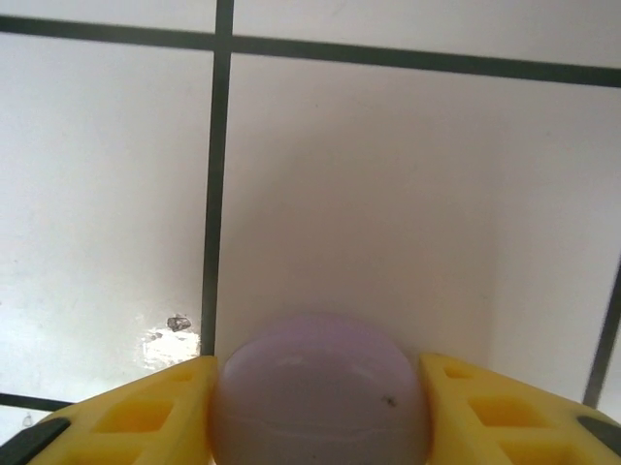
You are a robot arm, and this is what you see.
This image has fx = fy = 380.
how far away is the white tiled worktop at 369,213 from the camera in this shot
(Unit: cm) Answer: 9.2 centimetres
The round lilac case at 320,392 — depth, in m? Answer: 0.078 metres
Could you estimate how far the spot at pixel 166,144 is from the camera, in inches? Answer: 3.6 inches
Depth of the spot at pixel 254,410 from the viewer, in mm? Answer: 79 millimetres
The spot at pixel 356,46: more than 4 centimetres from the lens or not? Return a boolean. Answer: True
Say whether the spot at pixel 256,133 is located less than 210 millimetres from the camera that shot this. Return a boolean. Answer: True
